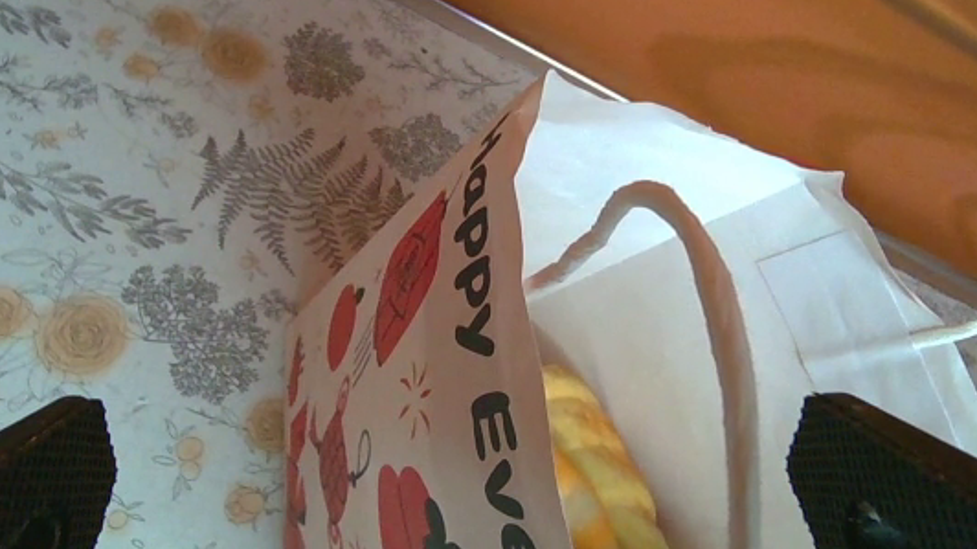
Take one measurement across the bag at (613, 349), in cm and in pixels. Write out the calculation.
Actual span ≈ 28.5 cm
Endpoints: (286, 351), (951, 348)
Span in pixels = √((951 - 286)² + (351 - 348)²) = 665 px
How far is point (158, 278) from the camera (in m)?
0.381
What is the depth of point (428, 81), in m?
0.520
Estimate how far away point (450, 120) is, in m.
0.513
